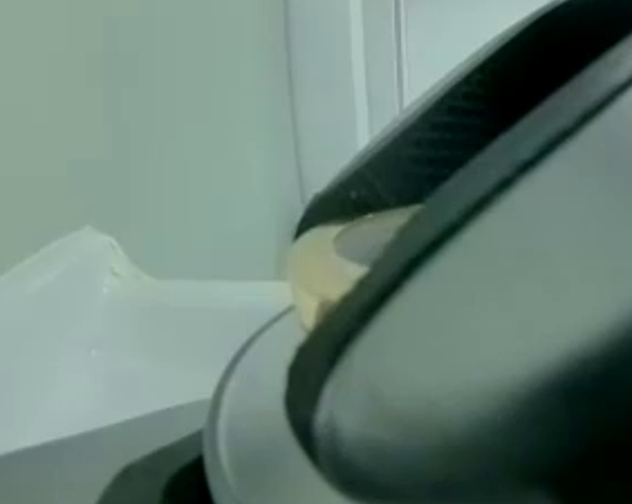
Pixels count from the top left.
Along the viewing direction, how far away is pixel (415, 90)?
385.9 cm
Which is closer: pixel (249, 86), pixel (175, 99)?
pixel (175, 99)
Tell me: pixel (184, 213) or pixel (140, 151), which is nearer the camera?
pixel (140, 151)
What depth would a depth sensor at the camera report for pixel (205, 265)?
59.1 cm
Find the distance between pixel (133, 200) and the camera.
42.3 cm
